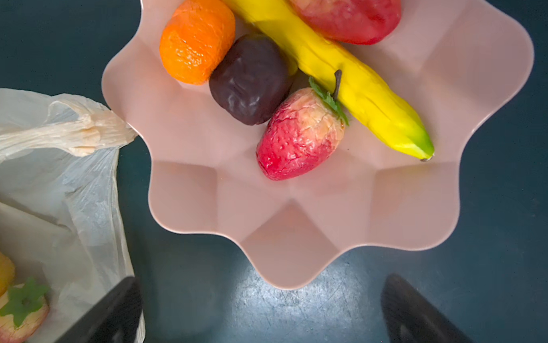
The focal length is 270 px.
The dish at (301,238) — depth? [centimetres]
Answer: Approximately 19.9 centimetres.
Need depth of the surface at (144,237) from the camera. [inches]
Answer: 11.1 inches from the camera.
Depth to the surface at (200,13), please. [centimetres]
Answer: It's roughly 15.2 centimetres from the lens.
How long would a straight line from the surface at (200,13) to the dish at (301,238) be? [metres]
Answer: They're about 0.155 metres apart.
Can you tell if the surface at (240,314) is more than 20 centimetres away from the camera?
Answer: yes
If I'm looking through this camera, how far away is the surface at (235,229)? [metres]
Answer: Estimated at 0.207 metres.
